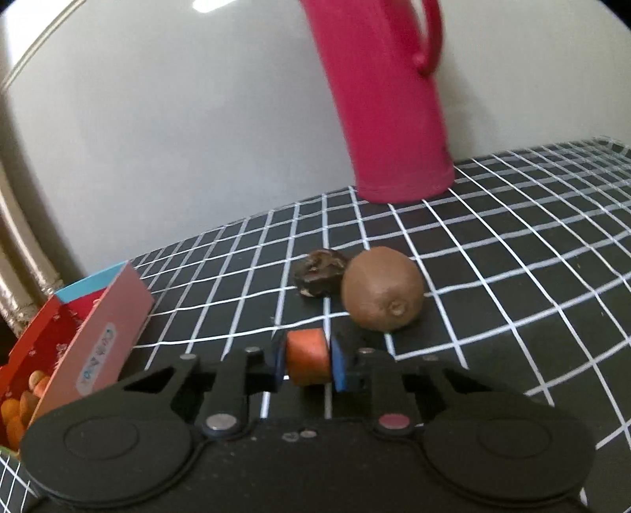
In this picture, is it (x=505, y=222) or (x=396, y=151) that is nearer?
(x=505, y=222)

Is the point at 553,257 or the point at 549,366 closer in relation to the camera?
the point at 549,366

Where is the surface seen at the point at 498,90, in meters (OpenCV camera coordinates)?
(0.301, -0.282, 0.330)

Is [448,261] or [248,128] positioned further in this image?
[248,128]

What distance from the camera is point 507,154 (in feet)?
1.19

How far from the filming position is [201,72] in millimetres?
344

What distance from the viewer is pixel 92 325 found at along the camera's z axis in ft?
0.65

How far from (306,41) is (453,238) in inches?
13.01

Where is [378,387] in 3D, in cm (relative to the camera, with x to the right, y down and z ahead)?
(1.8, 3.1, 7.1)

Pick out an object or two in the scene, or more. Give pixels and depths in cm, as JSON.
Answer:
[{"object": "kiwi", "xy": [381, 289], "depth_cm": 15.7}]

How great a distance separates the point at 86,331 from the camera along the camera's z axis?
0.19 m

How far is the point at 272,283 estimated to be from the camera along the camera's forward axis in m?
0.27

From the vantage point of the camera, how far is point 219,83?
355 millimetres

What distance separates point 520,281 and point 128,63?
0.59 m

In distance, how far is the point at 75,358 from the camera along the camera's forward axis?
0.549 feet

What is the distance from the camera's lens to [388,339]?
0.17 meters

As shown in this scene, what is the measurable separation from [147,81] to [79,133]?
0.18 metres

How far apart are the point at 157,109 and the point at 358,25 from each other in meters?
0.33
